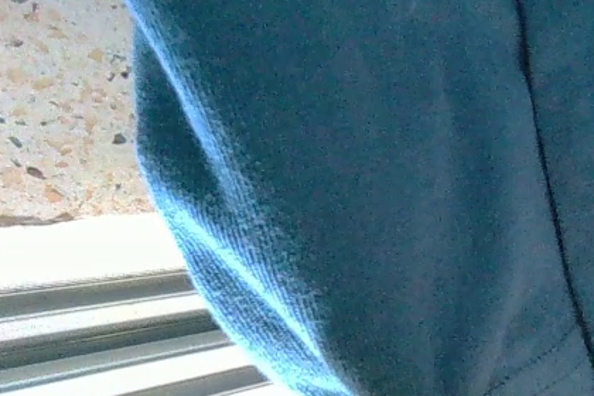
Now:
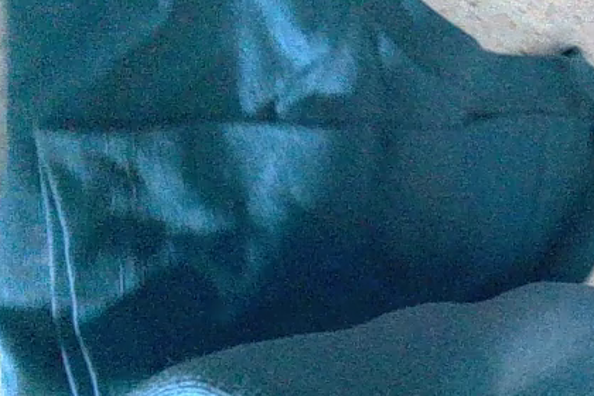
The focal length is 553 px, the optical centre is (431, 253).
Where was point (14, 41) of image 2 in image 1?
out of view
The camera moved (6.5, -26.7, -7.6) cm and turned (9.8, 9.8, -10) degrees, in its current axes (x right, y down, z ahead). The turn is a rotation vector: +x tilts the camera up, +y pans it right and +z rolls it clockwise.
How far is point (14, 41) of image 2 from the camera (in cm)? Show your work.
Match in image 1: out of view, so can't triangulate
Depth by eye: about 12.7 cm
